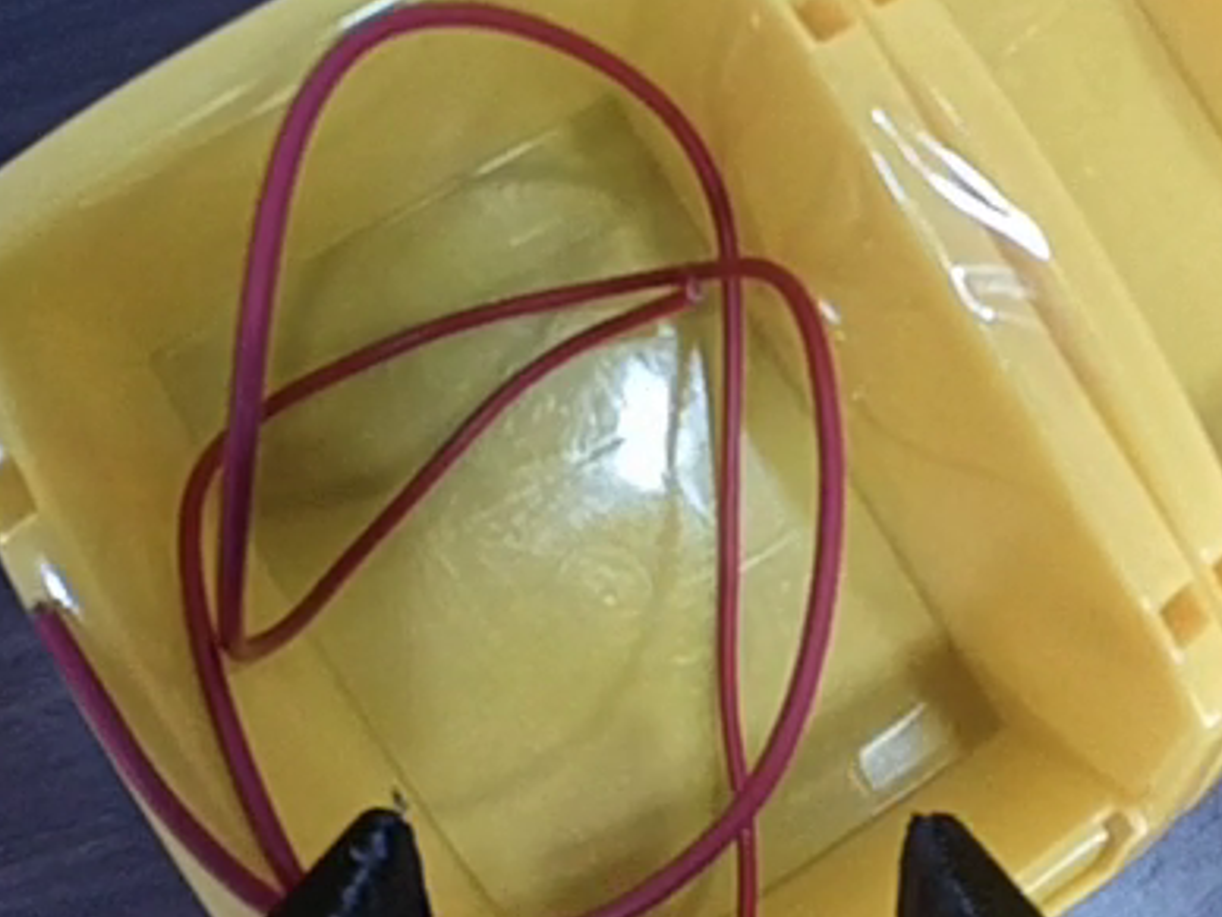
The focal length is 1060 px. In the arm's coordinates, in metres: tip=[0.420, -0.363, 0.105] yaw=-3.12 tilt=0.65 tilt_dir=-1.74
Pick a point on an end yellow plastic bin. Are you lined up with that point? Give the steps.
End yellow plastic bin: at (1037, 682)
Going straight down, the gripper lands at: (585, 724)
Gap right in the image ≈ 0.070 m
Gap up in the image ≈ 0.007 m
Image right, in the arm's axes = (cos(yaw), sin(yaw)) = (cos(-3.12), sin(-3.12)) = (-1.000, -0.022)
Image up, in the arm's axes = (-sin(yaw), cos(yaw)) = (0.022, -1.000)
Move = gap right * image right + gap up * image up = 0.070 * (-1.000, -0.022) + 0.007 * (0.022, -1.000) = (-0.070, -0.009) m
New position = tip + move = (0.420, -0.363) + (-0.070, -0.009) = (0.350, -0.372) m
Length of the move = sqrt((-0.070)^2 + (-0.009)^2) = 0.071 m
Lined up (within 0.02 m)? 0.071 >= 0.02, so no
